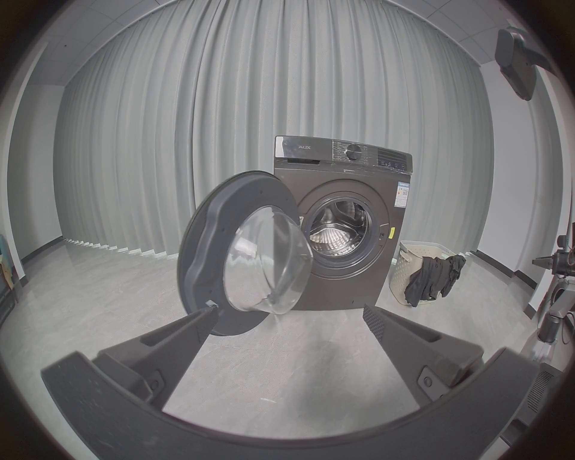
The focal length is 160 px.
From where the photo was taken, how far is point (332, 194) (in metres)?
0.592

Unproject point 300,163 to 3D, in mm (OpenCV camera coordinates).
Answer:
(49, -244, 549)

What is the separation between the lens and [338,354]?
55.0 cm

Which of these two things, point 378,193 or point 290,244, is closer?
point 290,244

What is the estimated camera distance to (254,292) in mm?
311

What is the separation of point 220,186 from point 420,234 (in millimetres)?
1684

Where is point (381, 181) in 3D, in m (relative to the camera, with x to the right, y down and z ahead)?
(0.379, -0.196, 0.558)

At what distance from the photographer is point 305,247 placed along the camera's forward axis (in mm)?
470

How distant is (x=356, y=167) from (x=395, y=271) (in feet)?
2.583

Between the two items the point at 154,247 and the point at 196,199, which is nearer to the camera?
the point at 196,199

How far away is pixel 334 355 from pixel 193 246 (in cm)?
69.9

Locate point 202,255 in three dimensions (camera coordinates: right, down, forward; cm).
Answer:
(-14.7, 4.5, 24.9)

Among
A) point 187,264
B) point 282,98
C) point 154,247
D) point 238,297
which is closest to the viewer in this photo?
point 187,264

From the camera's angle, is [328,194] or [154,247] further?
[154,247]

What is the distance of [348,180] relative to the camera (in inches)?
22.31

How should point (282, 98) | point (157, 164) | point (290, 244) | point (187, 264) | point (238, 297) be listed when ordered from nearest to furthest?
point (187, 264)
point (238, 297)
point (290, 244)
point (282, 98)
point (157, 164)

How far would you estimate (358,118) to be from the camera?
2.936 feet

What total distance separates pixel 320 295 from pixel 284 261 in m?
0.475

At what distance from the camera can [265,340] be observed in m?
0.617

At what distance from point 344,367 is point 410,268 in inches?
25.16

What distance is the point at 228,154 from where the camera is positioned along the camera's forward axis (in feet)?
3.346

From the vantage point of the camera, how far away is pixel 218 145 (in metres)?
0.953

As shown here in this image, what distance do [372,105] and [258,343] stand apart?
168.4 centimetres
